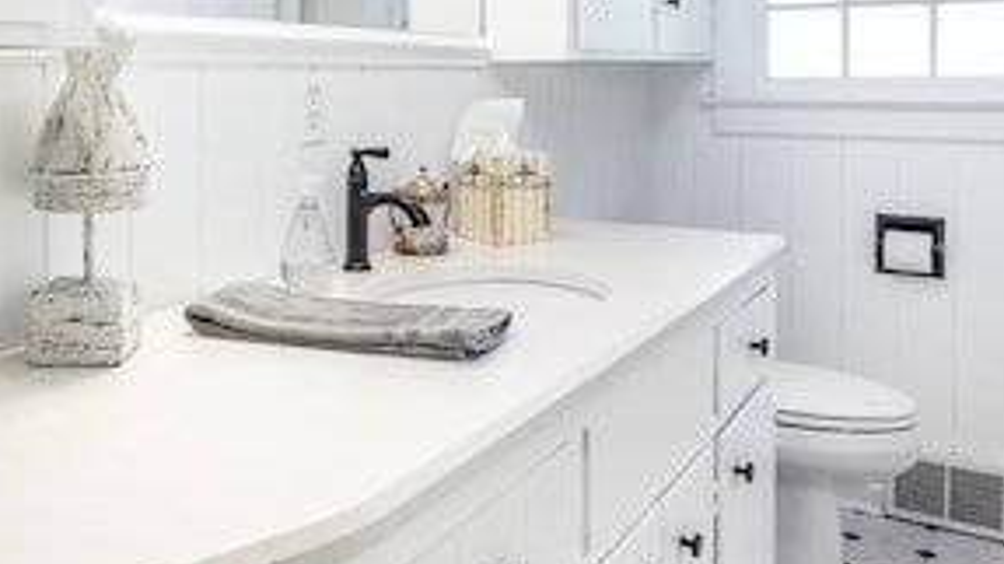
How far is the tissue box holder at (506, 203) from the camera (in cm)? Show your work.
Edges: (450, 197), (550, 197)
True size ≈ 19.3 cm
Size in the image = 550 - 450 = 100 px
Focal length ≈ 1100 px
Depth = focal length * true size / size in the image = 1100 * 19.3 / 100 = 212.3 cm
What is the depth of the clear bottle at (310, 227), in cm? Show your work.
Edges: (310, 175), (310, 294)
True size ≈ 17.2 cm
Size in the image = 294 - 175 = 119 px
Depth = focal length * true size / size in the image = 1100 * 17.2 / 119 = 159.0 cm
